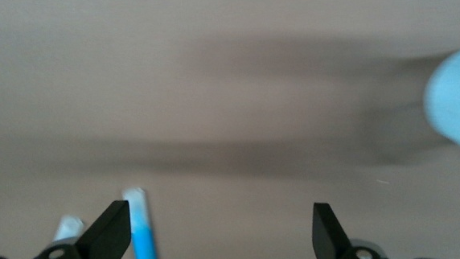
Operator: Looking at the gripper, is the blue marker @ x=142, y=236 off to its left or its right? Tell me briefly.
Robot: For the blue marker @ x=142, y=236, it's left.
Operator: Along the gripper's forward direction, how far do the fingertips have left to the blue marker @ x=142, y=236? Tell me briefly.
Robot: Approx. 0.095 meters.
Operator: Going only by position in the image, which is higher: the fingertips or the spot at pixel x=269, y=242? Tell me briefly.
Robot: The fingertips are higher in the image.
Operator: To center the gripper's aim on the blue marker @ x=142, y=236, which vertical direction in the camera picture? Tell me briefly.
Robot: Down, in the image.
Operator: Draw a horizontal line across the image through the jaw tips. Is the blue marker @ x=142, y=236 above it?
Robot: No.
